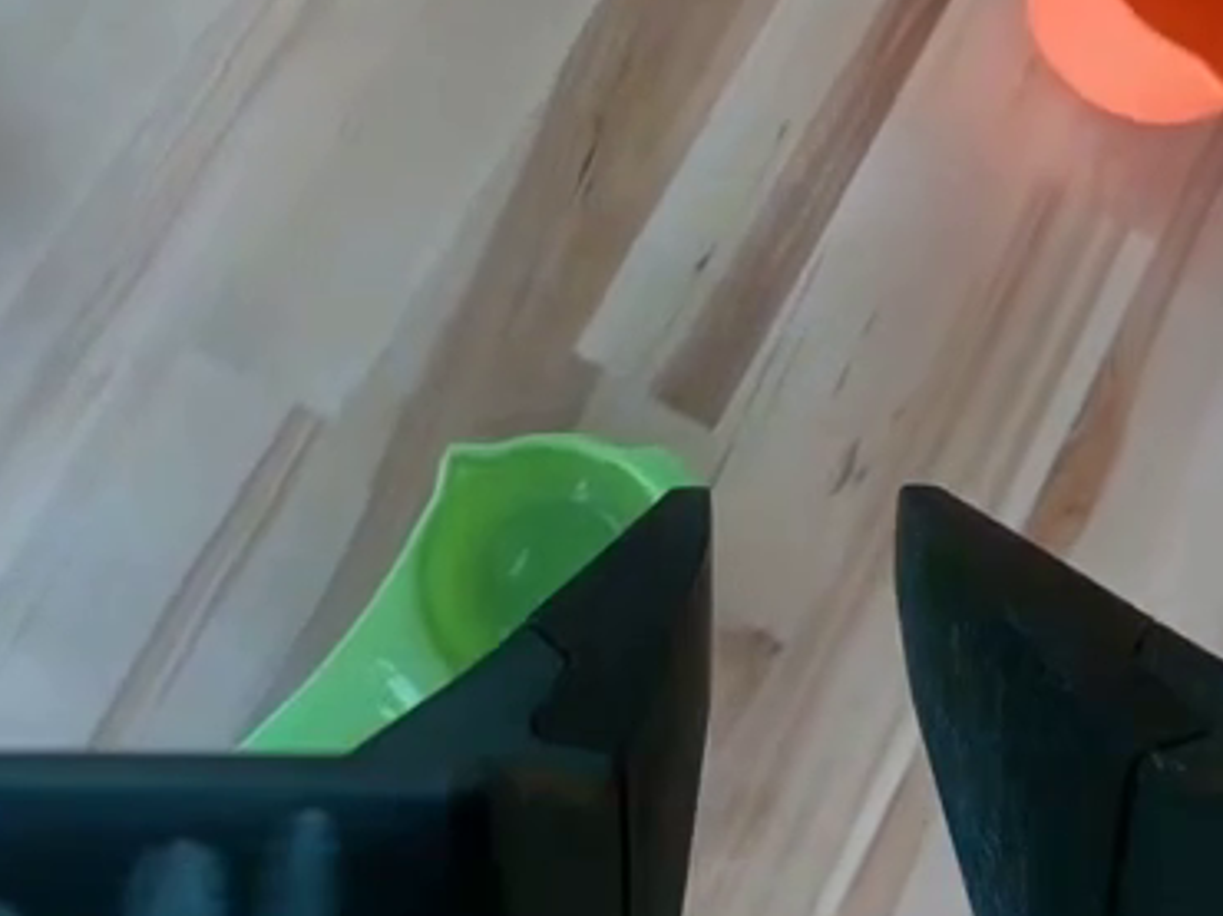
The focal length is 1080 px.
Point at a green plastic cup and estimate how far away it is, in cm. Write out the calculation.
Location: (537, 494)
Edges: (246, 737), (600, 440)
Size in the image = √((600 − 246)² + (737 − 440)²) = 462 px
Physical size ≈ 11.9 cm
Distance from the camera = focal length × physical size ÷ size in the image = 1080 × 11.9 ÷ 462 = 27.8 cm
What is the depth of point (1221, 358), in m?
0.311
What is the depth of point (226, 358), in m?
0.281
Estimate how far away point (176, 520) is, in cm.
27.3
